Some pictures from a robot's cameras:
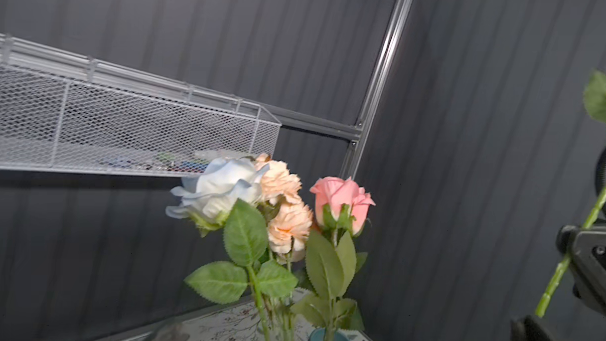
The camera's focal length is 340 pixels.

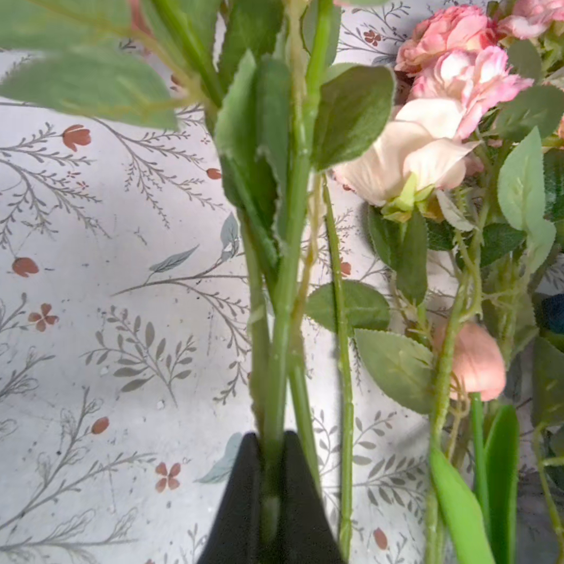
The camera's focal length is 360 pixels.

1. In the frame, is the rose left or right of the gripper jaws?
right
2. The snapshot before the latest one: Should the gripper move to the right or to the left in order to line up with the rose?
left
